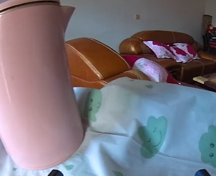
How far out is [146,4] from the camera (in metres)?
2.59

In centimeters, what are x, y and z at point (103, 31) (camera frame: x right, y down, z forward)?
(-9.0, -89.7, 238.3)

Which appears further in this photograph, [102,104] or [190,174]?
[102,104]

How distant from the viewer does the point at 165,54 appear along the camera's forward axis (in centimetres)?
216.3

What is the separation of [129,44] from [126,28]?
1.216 ft

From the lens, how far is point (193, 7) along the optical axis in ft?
10.76

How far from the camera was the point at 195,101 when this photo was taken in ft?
0.71

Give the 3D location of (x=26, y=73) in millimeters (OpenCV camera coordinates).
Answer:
(-91, -20, 160)

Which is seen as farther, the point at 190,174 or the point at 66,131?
the point at 66,131

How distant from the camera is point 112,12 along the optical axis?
2.35 metres

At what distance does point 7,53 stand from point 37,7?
0.188ft

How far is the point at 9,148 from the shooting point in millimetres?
185

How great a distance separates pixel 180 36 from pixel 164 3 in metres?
0.79

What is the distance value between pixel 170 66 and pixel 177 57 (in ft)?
1.59

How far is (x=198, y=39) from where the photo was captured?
3.68m

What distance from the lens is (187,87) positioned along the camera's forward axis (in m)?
0.24

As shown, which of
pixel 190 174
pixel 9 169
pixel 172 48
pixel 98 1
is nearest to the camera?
pixel 190 174
